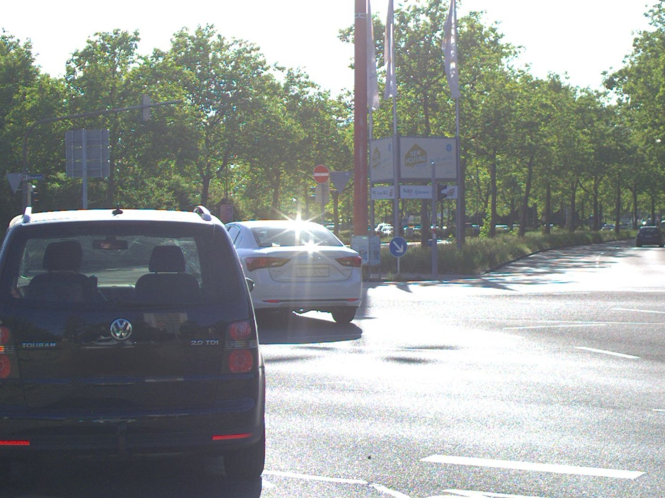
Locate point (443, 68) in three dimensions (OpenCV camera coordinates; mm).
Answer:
(4197, -6804, 59890)

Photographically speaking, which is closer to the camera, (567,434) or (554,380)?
(567,434)

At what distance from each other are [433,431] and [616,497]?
2529mm

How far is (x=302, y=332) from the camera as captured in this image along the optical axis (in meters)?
20.9

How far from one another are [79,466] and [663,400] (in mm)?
6424

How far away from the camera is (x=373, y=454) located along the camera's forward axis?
413 inches

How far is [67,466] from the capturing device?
8.24 metres

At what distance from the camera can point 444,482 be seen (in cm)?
928

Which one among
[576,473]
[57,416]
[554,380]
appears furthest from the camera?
[554,380]

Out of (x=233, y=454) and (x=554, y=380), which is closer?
(x=233, y=454)

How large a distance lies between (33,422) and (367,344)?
11.1m

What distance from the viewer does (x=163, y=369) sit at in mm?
8391

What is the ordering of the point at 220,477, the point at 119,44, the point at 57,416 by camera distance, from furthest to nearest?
the point at 119,44, the point at 220,477, the point at 57,416

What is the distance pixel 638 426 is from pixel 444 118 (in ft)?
169

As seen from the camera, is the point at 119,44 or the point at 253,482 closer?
the point at 253,482

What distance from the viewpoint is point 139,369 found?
8.39 m

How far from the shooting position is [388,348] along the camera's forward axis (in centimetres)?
1840

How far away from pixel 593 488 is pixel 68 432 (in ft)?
10.2

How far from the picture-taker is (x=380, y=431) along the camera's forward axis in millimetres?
11524

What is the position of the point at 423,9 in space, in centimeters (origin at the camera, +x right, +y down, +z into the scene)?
(354, -923, 6124)

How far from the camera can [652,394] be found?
1362 cm

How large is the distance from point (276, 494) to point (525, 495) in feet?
4.66

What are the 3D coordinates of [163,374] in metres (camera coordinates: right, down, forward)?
(-0.90, 0.67, 8.41)
